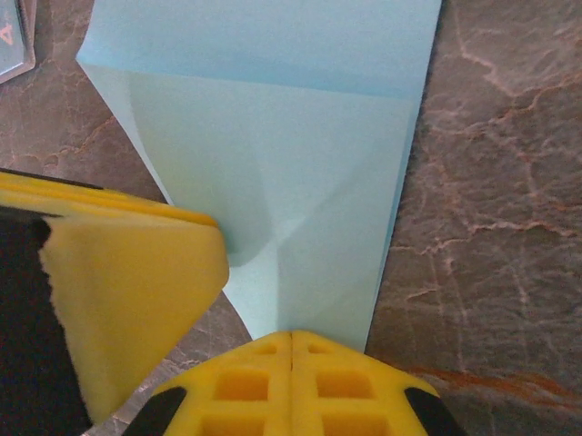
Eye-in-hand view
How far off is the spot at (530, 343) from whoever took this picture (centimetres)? 6.6 cm
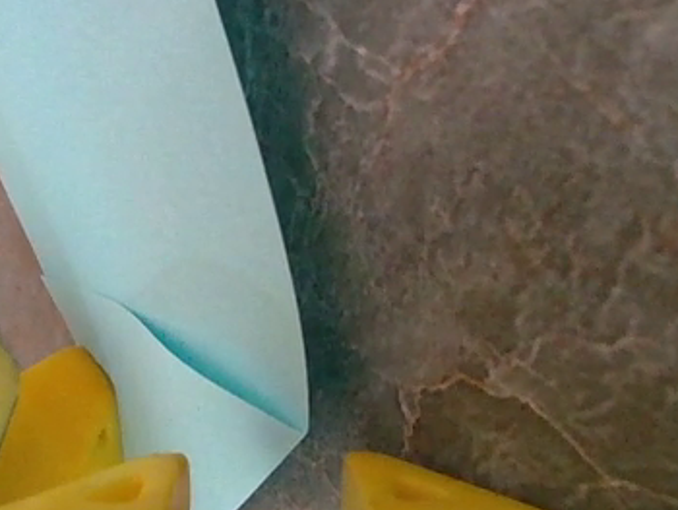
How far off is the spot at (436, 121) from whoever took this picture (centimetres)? 7.0 cm
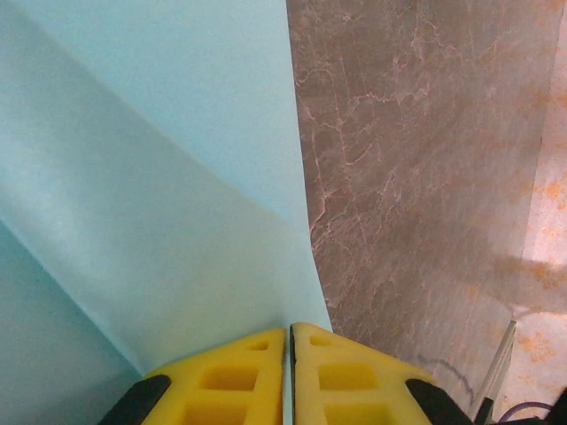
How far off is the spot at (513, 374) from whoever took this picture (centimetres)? 62.0 cm
